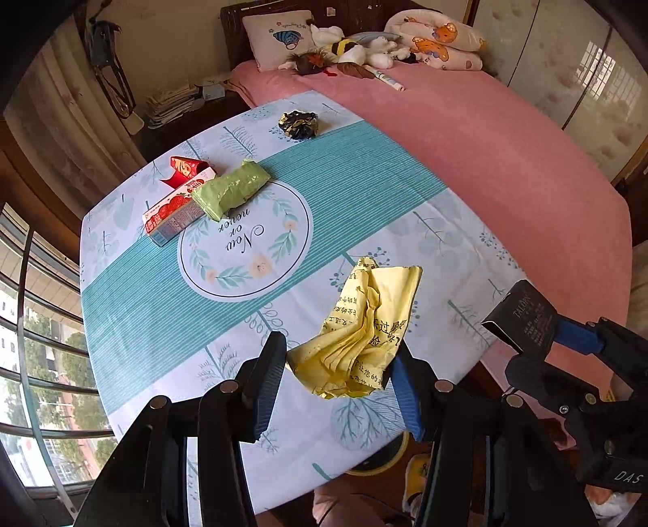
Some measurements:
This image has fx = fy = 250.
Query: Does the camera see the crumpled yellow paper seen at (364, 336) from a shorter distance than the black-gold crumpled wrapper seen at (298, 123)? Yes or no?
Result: yes
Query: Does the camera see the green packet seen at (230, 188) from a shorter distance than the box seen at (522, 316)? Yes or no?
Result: no
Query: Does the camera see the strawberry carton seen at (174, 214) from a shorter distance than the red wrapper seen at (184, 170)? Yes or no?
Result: yes
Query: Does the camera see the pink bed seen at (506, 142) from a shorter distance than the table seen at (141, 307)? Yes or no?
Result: no
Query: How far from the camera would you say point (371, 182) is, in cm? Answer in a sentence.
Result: From the viewpoint of this photo, point (371, 182) is 36.3 centimetres away.
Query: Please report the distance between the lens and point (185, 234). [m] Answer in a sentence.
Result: From where the picture was taken, point (185, 234) is about 0.319 metres away.
